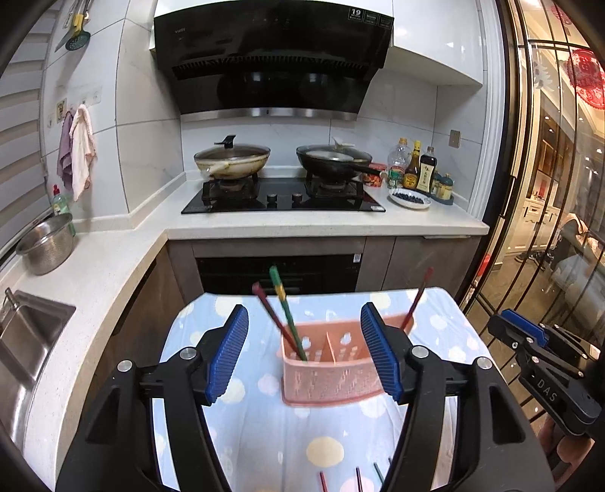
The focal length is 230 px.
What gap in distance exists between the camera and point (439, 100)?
1017 millimetres

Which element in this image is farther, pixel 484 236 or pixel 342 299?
pixel 484 236

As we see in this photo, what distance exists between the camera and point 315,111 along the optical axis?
994 mm

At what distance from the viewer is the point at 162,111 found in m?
0.752

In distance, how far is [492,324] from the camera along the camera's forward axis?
14.5 cm

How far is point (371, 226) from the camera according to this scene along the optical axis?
750 millimetres

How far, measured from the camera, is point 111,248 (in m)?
0.532

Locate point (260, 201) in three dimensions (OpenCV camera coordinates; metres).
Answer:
(-0.163, -0.170, 0.865)

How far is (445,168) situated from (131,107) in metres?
1.506

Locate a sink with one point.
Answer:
(23, 341)

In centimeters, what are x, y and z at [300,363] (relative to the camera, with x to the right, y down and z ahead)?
(-0.3, 12.9, 23.3)

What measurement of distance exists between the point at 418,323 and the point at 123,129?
100.7 cm

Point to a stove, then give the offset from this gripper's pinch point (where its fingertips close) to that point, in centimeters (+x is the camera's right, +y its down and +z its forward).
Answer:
(284, 197), offset (-7.5, -22.6, 77.4)

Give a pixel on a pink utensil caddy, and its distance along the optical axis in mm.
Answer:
[333,375], 250 mm

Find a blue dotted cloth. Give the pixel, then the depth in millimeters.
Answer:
(265, 435), 254 millimeters

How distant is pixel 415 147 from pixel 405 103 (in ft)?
1.017

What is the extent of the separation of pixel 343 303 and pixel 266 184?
0.724 meters

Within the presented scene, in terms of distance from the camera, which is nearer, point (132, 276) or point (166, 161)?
point (132, 276)

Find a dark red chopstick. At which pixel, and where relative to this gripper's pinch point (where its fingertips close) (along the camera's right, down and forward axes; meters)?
[270,314], offset (-0.034, 0.039, 0.110)

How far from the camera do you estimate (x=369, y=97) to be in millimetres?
1034

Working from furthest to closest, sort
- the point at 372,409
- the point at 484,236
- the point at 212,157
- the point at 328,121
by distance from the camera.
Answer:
1. the point at 328,121
2. the point at 484,236
3. the point at 212,157
4. the point at 372,409

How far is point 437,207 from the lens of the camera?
954mm
